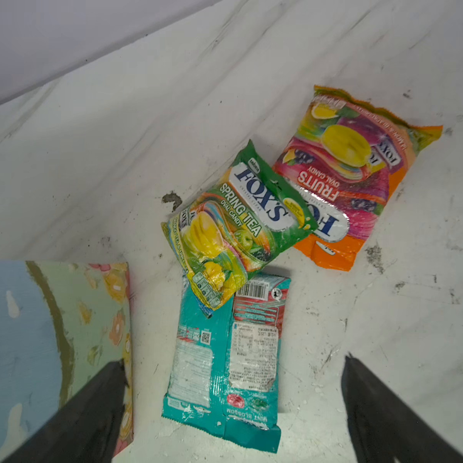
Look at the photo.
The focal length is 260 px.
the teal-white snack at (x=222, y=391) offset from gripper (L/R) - left by 0.009 meters
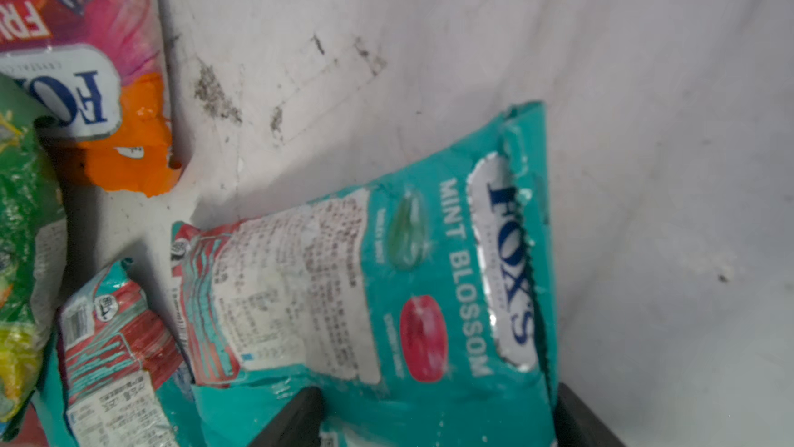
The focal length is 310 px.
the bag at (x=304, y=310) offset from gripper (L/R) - left by 0.035 meters
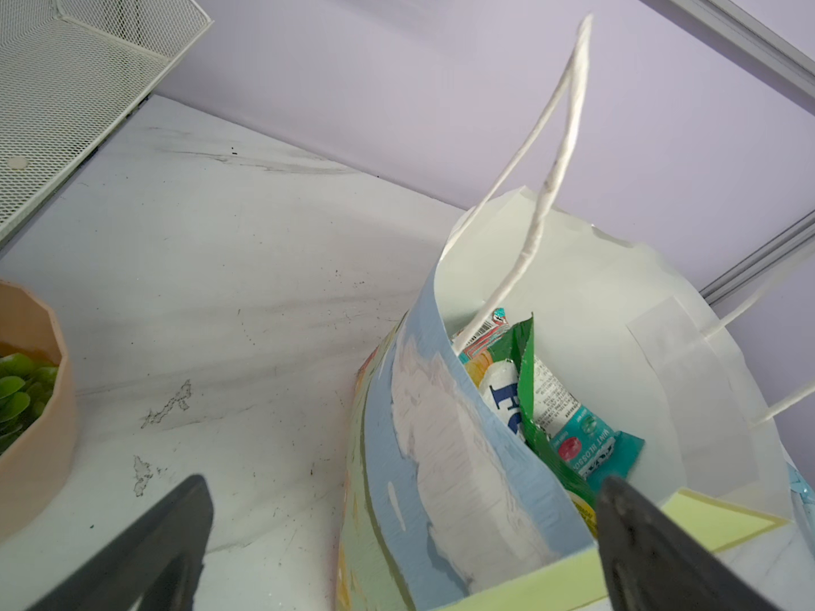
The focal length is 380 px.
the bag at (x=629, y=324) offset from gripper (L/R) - right by 0.167 meters
